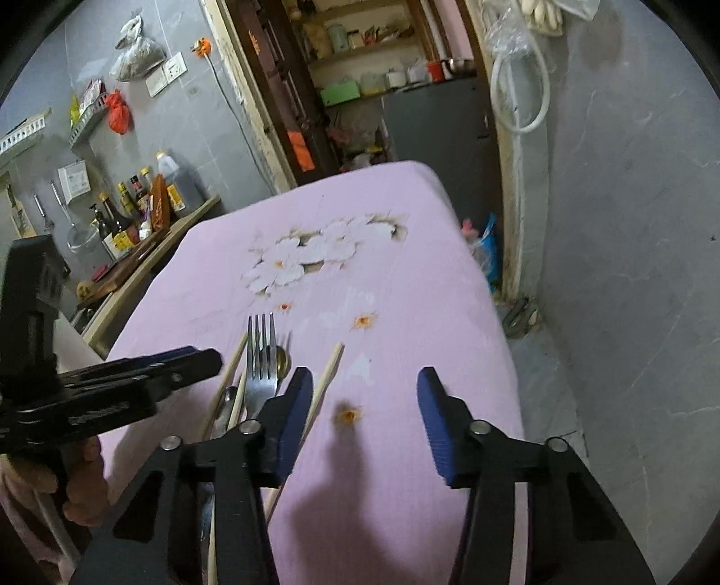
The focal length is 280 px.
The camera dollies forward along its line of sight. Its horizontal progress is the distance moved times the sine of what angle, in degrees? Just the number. 52
